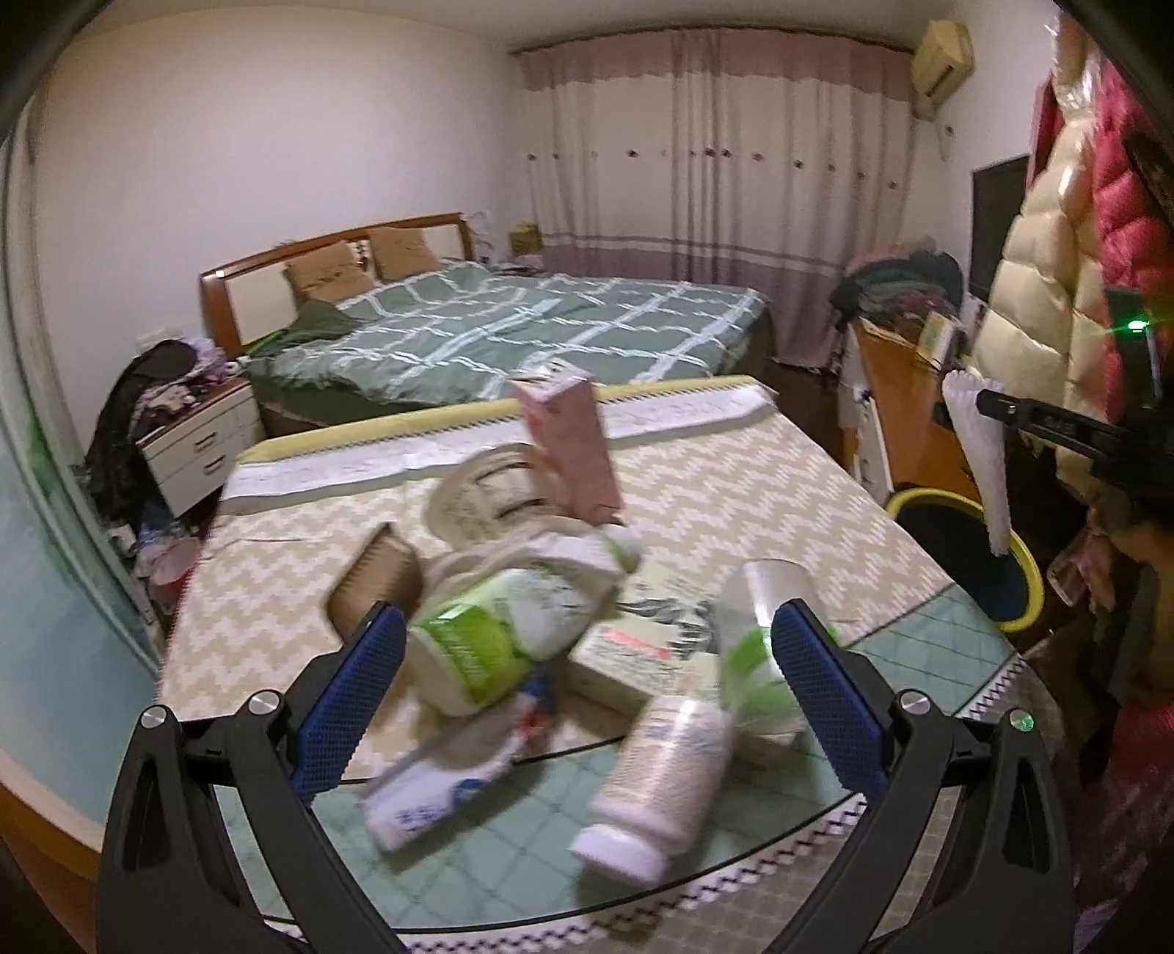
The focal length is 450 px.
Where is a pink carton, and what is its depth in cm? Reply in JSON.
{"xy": [560, 412], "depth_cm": 27.5}
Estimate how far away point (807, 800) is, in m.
0.164
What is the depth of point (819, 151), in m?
2.016
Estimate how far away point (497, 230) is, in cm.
314.5
